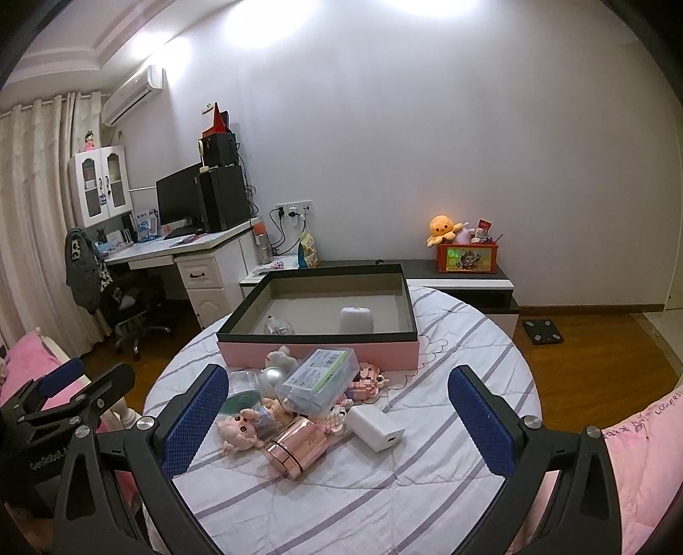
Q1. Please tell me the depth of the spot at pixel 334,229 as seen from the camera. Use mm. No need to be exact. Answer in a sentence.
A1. The camera is separated from the spot at pixel 334,229 by 1594 mm.

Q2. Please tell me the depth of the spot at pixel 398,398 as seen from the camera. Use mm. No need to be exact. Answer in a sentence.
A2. The camera is separated from the spot at pixel 398,398 by 287 mm.

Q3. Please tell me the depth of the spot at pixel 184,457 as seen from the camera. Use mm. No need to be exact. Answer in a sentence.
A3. The camera is separated from the spot at pixel 184,457 by 62 mm.

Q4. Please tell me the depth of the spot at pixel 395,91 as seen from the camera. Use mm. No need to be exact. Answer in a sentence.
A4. The camera is separated from the spot at pixel 395,91 by 1133 mm.

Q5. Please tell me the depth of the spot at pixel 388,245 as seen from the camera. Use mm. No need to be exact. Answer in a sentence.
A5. The camera is separated from the spot at pixel 388,245 by 1558 mm.

